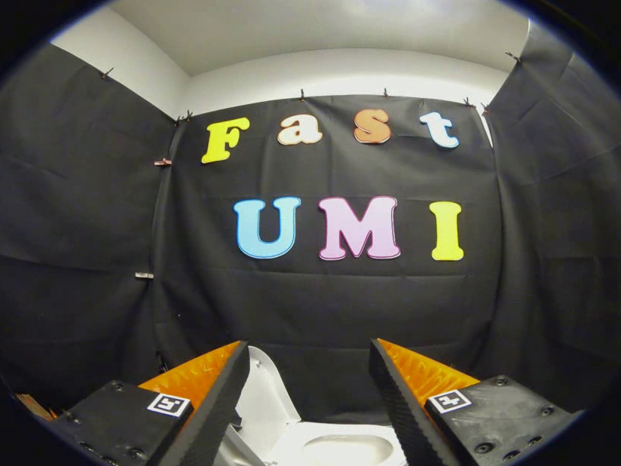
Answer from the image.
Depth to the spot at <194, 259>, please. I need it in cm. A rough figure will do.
103 cm, roughly.
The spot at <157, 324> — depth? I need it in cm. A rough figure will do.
Close to 94 cm.
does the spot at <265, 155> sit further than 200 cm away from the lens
No.
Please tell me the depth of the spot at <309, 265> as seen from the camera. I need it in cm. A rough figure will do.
Roughly 99 cm from the viewpoint.
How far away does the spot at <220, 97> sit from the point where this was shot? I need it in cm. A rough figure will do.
That's 190 cm.
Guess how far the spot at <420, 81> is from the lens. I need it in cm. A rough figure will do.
The spot at <420, 81> sits about 151 cm away.
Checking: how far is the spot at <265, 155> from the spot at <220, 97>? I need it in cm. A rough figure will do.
About 134 cm apart.
